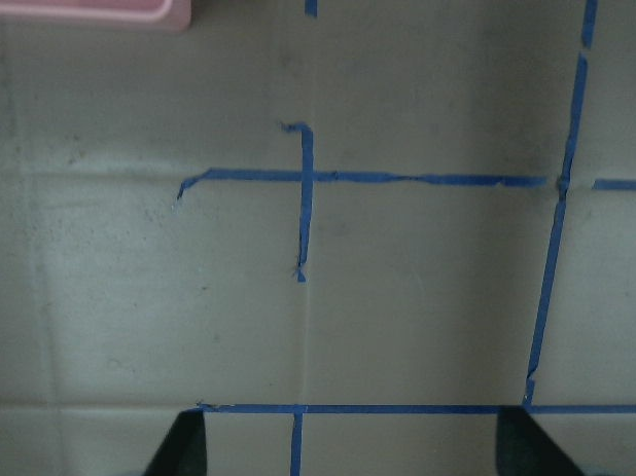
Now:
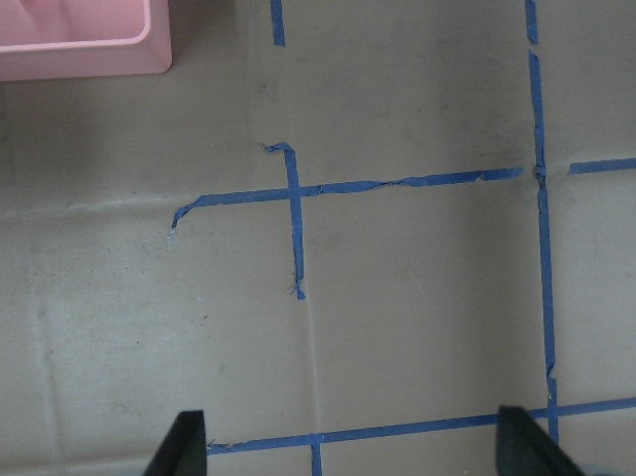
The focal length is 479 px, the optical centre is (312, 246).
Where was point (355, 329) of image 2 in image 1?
[350, 316]
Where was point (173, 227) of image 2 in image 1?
[178, 197]
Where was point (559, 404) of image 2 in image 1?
[533, 403]
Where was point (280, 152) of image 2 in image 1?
[297, 132]
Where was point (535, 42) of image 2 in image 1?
[588, 45]
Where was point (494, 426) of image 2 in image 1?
[468, 416]
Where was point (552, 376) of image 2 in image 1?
[531, 378]
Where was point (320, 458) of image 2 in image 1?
[301, 426]
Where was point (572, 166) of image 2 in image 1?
[597, 181]
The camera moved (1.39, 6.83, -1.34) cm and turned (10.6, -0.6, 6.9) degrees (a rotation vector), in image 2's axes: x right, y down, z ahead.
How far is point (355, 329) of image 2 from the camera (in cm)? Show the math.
Same point in image 1: (350, 316)
Lens distortion: small
With the camera's turn undone = (350, 316) rotated by (-10.6, 0.6, -6.9) degrees = (371, 404)
Disparity in y = 404 - 329 = 75 px
Pixels from centre = 404 - 246 = 158 px
Depth = (focal length * move down - pixels from centre * move ahead) / disparity = (479 * 6.83 - 158 * (-1.34)) / 75 = (3271.57 - (-211.72)) / 75 = 3483.29 / 75 = 46.4 cm
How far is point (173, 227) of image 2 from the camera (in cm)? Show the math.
Same point in image 1: (178, 197)
Lens distortion: small
With the camera's turn undone = (178, 197) rotated by (-10.6, 0.6, -6.9) degrees = (184, 302)
Disparity in y = 302 - 227 = 75 px
Pixels from centre = 302 - 246 = 56 px
Depth = (focal length * move down - pixels from centre * move ahead) / disparity = (479 * 6.83 - 56 * (-1.34)) / 75 = (3271.57 - (-75.04)) / 75 = 3346.61 / 75 = 44.6 cm
